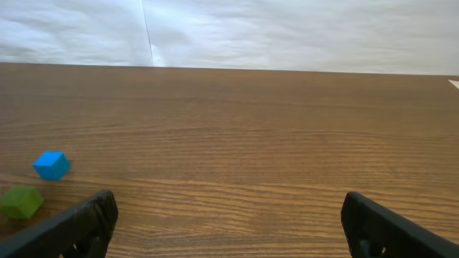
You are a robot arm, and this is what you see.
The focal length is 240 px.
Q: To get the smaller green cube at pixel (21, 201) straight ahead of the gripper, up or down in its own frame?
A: You'd move down.
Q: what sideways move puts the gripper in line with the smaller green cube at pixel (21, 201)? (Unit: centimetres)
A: Close to 23.1 cm to the left.
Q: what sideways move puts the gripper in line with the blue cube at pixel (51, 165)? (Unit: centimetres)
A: Close to 23.2 cm to the left.
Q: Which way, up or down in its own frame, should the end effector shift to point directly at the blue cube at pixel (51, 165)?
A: Shift down.
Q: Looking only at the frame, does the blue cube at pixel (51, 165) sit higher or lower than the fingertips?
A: In the frame, the blue cube at pixel (51, 165) appears higher than the fingertips.
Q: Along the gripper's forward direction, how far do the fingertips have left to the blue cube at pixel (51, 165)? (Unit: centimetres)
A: About 16.8 cm along the axis.
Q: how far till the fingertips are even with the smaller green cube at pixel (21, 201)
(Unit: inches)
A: Approx. 4.5 in.
